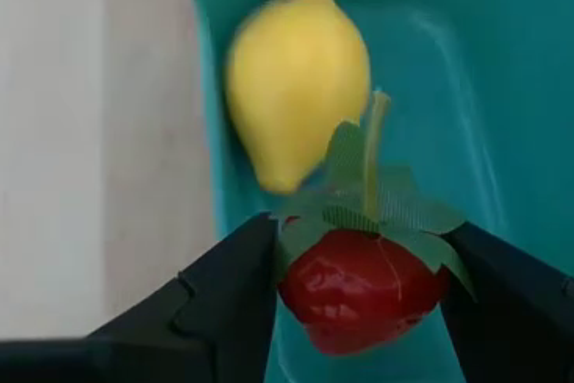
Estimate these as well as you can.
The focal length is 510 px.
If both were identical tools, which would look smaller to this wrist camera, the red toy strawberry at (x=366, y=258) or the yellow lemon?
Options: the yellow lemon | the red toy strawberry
the yellow lemon
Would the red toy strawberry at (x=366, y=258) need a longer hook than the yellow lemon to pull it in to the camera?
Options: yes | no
no
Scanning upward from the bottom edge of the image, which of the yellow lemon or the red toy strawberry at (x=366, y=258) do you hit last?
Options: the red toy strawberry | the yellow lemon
the yellow lemon
